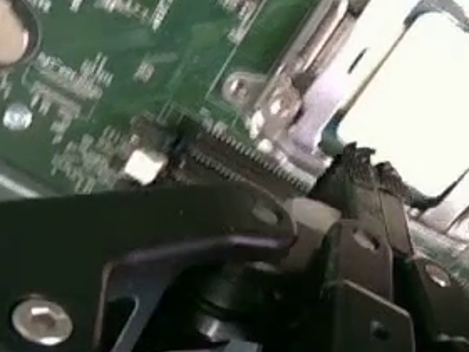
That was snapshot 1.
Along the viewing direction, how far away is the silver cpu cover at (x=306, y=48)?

About 0.182 m.

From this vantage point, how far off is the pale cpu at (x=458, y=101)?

About 0.180 m.

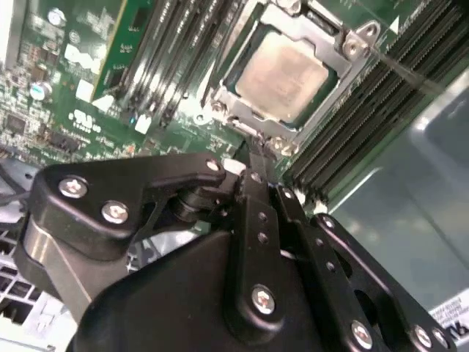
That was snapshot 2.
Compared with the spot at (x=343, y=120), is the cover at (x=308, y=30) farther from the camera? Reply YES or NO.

NO.

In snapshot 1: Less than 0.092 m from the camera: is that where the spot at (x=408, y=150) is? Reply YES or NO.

NO.

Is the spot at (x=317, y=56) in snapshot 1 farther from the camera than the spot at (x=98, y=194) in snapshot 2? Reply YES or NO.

YES.

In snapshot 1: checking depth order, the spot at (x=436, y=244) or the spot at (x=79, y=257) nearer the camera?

The spot at (x=79, y=257).

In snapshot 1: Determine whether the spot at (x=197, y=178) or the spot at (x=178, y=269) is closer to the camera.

The spot at (x=178, y=269).

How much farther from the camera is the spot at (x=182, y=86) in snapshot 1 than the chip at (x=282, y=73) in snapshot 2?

0.036 m.

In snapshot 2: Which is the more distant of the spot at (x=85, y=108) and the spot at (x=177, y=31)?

The spot at (x=85, y=108).

